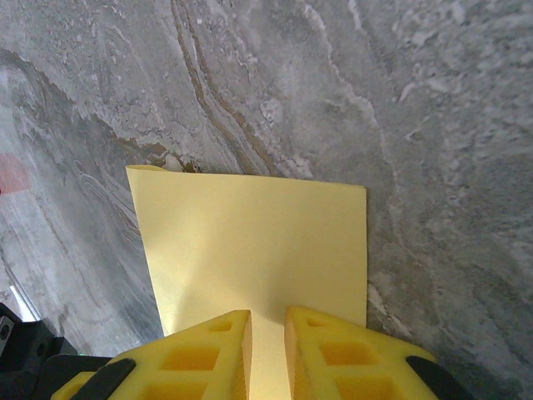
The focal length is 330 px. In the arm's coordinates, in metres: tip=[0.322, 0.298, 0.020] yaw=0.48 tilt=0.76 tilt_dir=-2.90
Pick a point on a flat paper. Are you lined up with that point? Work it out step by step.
Flat paper: at (250, 250)
Spot straight below the gripper: (277, 318)
Error right in the image ≈ -0.009 m
Error up in the image ≈ 0.020 m
Image right, in the arm's axes = (cos(yaw), sin(yaw)) = (cos(0.48), sin(0.48)) = (0.887, 0.462)
Image up, in the arm's axes = (-sin(yaw), cos(yaw)) = (-0.462, 0.887)
Move = error right * image right + error up * image up = -0.009 * (0.887, 0.462) + 0.020 * (-0.462, 0.887) = (-0.017, 0.014) m
Goal = tip + move = (0.322, 0.298) + (-0.017, 0.014) = (0.305, 0.312) m
Distance to move = sqrt((-0.017)^2 + 0.014^2) = 0.022 m
Lined up (within 0.02 m)? 0.022 >= 0.02, so no
